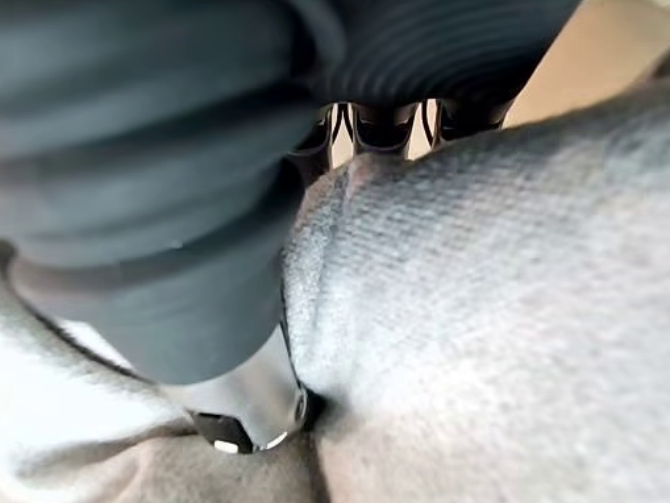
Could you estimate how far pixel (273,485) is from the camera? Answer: 8.2 cm.
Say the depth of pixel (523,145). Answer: The depth is 6.2 cm.
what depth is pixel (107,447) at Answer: Estimated at 8.9 cm.
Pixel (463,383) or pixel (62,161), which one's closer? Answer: Pixel (62,161), it seems.
